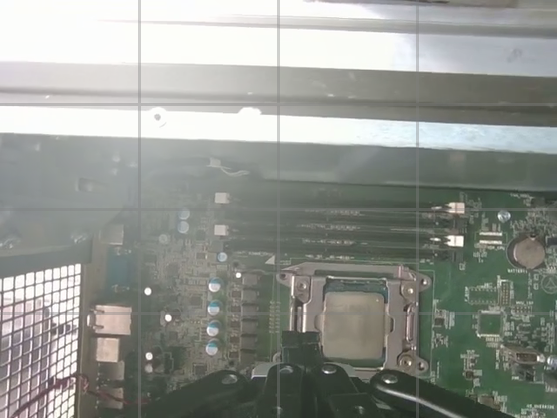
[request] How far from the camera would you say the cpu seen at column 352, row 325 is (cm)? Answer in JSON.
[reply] {"answer_cm": 22.1}
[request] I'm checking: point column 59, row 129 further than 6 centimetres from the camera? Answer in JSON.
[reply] {"answer": true}
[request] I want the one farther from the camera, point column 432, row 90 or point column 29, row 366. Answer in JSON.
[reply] {"answer": "point column 29, row 366"}
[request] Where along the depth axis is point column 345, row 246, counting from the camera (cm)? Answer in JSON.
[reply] {"answer_cm": 23.0}
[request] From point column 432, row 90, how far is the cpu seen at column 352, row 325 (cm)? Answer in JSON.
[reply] {"answer_cm": 17.2}
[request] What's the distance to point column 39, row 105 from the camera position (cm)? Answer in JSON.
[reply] {"answer_cm": 8.6}
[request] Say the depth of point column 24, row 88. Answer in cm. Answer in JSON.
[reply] {"answer_cm": 8.6}
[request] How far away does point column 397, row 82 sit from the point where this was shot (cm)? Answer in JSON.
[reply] {"answer_cm": 8.3}
